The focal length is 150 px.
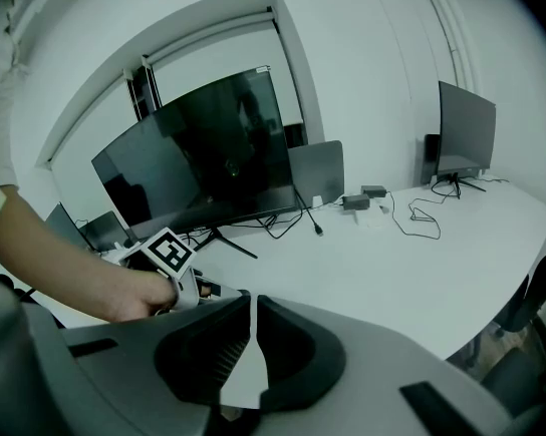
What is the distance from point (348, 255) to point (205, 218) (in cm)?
42.2

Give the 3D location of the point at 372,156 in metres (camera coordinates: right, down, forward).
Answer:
(0.451, -0.276, 0.610)

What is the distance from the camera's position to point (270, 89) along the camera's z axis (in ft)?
0.90

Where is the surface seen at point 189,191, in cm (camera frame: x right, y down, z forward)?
(-23.2, -7.6, 38.5)

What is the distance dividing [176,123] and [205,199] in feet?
0.70

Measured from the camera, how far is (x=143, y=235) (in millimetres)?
455

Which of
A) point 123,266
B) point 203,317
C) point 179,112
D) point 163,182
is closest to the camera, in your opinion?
point 203,317

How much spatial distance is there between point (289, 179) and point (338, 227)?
0.790 feet

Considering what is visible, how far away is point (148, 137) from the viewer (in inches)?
11.60

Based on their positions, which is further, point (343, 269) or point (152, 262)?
point (343, 269)

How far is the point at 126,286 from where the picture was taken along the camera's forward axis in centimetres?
11.1

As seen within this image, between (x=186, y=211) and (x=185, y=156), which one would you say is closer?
(x=185, y=156)

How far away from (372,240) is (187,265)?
46.6 centimetres

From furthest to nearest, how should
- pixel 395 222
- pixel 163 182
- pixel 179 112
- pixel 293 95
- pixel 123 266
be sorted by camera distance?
pixel 293 95
pixel 395 222
pixel 163 182
pixel 179 112
pixel 123 266

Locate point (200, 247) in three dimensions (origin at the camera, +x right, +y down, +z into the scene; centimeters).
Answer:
(-27.2, 10.9, 52.5)

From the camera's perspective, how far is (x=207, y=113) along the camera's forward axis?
28.9cm

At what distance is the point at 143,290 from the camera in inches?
4.89

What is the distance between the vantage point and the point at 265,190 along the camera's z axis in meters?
0.40

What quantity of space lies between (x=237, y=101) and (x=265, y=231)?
0.41 metres

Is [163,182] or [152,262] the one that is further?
[163,182]

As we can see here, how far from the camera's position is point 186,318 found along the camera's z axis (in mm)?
58

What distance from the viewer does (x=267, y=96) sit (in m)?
0.28

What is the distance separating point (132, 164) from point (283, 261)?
0.52 m
